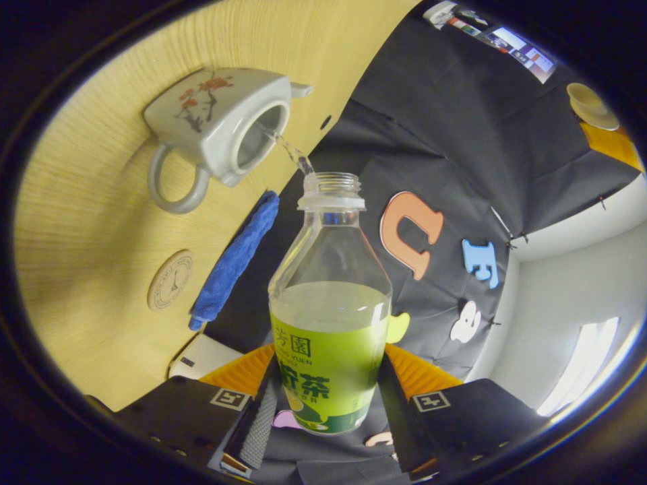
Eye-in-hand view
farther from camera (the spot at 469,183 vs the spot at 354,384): The spot at 469,183
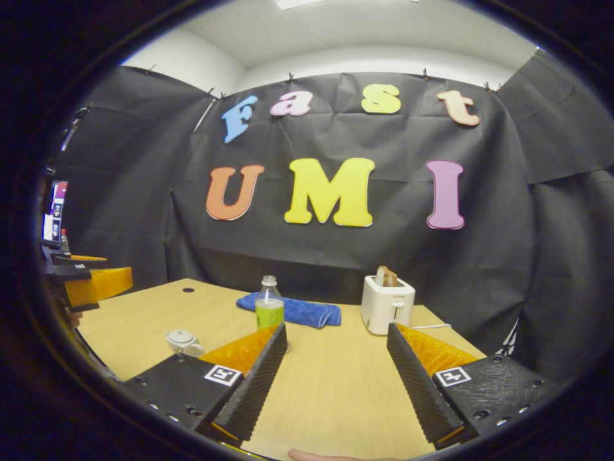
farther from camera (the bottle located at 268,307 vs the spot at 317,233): The spot at 317,233
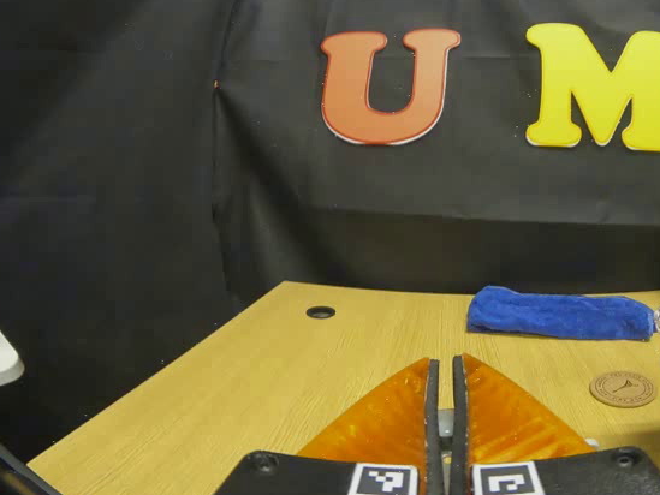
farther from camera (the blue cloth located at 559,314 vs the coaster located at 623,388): The blue cloth
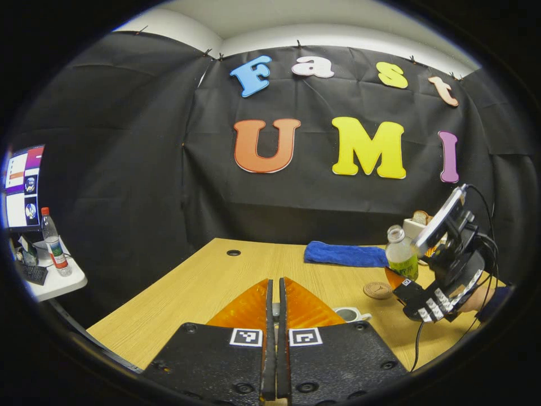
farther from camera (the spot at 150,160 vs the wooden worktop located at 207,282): The spot at 150,160
